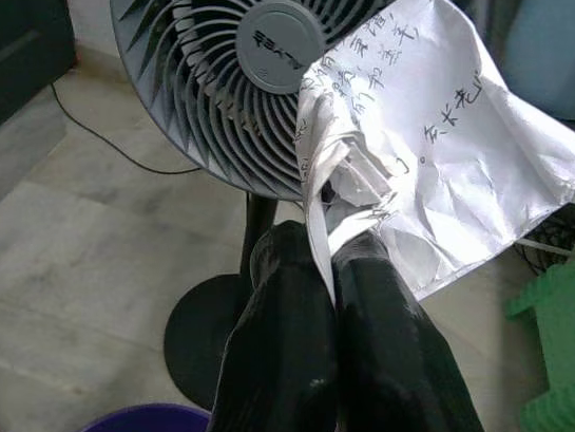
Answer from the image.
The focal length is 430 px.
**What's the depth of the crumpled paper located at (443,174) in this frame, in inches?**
4.0in

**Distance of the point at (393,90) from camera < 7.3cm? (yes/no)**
no

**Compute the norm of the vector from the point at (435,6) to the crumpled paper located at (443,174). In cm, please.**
4.7cm

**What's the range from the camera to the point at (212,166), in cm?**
37.1cm

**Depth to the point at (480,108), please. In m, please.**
0.102m

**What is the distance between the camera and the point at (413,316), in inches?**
2.5in

